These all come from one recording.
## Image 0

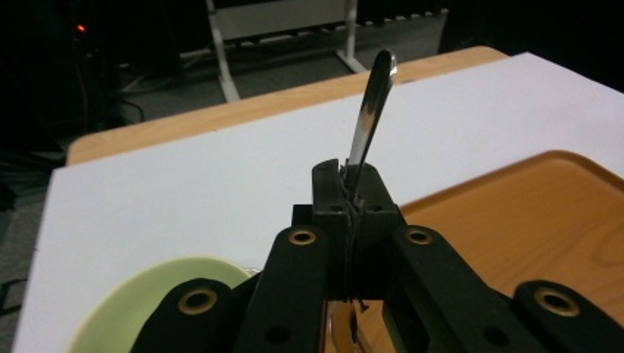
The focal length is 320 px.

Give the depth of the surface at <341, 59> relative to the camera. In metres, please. 1.93
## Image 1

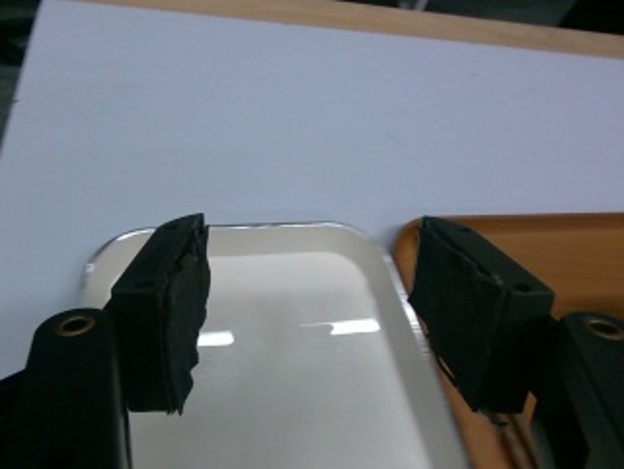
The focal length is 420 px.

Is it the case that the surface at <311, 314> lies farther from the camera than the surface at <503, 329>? Yes
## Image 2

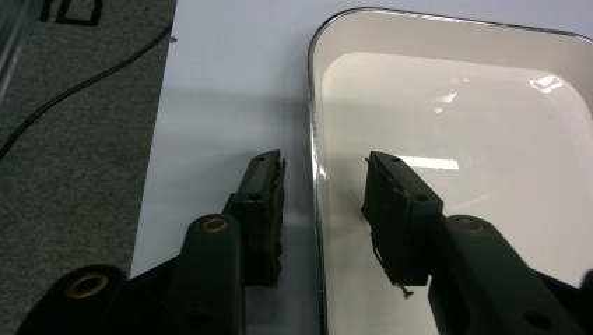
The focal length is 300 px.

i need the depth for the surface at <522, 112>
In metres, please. 0.14
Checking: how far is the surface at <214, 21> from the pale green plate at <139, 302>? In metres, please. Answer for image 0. 1.57
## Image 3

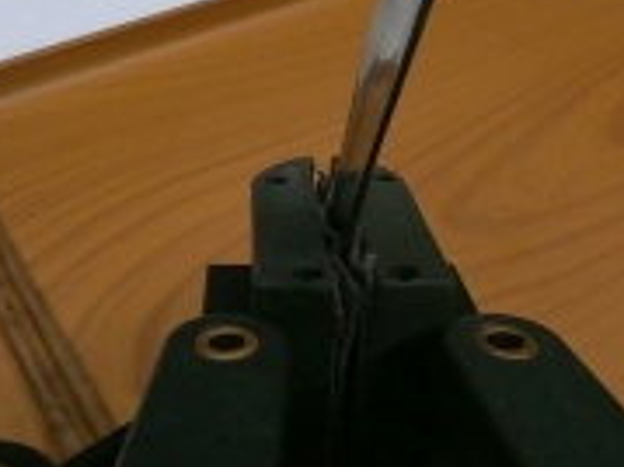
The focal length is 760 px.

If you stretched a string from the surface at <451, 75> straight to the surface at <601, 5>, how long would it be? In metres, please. 0.10
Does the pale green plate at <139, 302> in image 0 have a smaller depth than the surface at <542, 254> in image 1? Yes
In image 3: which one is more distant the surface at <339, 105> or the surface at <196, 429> surface at <339, 105>
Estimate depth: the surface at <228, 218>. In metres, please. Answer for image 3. 0.25
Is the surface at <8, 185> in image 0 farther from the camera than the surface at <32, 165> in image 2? Yes
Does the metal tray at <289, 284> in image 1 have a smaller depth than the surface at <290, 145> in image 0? Yes
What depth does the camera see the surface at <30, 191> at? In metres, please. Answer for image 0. 1.19
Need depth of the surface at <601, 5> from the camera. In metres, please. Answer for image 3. 0.36
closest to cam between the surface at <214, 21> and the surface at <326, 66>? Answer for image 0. surface at <214, 21>
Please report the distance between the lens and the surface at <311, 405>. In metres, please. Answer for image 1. 0.19
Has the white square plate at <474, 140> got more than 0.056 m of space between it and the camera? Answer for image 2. Yes
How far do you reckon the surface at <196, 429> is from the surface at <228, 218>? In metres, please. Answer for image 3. 0.19
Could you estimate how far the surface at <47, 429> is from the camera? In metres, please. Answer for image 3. 0.20
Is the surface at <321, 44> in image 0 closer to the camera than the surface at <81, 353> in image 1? No
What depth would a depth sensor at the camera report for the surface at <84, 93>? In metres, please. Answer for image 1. 0.27
